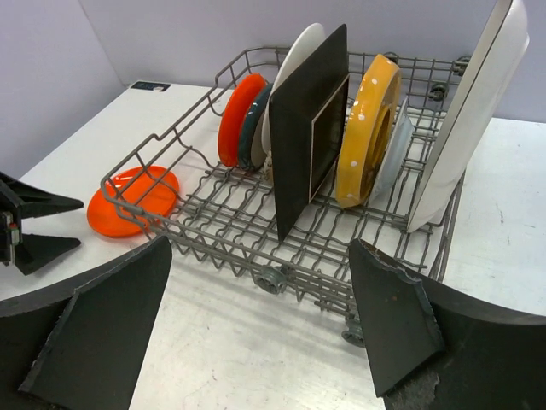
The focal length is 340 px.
Of pixel (143, 77) and pixel (20, 196), the camera is farther from pixel (143, 77).
Between pixel (238, 374) and pixel (51, 17), the object deeper in the scene is pixel (51, 17).
Pixel (213, 208) lies at roughly 0.517 metres from the camera.
The distance from the camera to pixel (212, 266) is 0.453 metres.
From the viewpoint of this photo, pixel (80, 136) is 0.723 metres away.
Measured in 3D, the distance from pixel (238, 374) to pixel (20, 196) is 0.360 metres.
A straight line from pixel (213, 208) to pixel (143, 77) would be 0.523 metres long.
